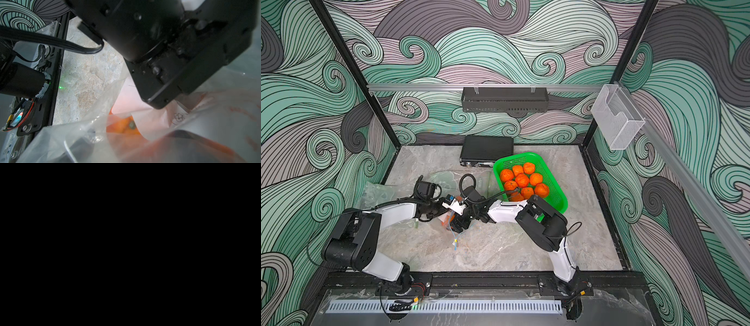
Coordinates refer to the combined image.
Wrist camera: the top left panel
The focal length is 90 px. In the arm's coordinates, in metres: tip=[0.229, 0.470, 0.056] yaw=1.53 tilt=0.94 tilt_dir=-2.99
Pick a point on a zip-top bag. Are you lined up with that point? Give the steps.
Zip-top bag: at (84, 135)
Going straight down, the gripper lands at: (141, 131)
Error right in the picture ~ -0.038 m
Error up in the picture ~ -0.003 m
Picture right, in the arm's axes = (cos(yaw), sin(yaw)) = (cos(1.53), sin(1.53)) = (0.041, 0.999)
Picture up, in the arm's axes = (-sin(yaw), cos(yaw)) = (-0.999, 0.041)
Move = error right * picture right + error up * picture up = -0.038 * (0.041, 0.999) + (-0.003) * (-0.999, 0.041) = (0.001, -0.038) m
Target = tip + move = (0.229, 0.470) + (0.001, -0.038) = (0.230, 0.432) m
Distance to move = sqrt(0.001**2 + (-0.038)**2) = 0.038 m
Lined up (within 0.02 m)? 0.038 >= 0.02, so no
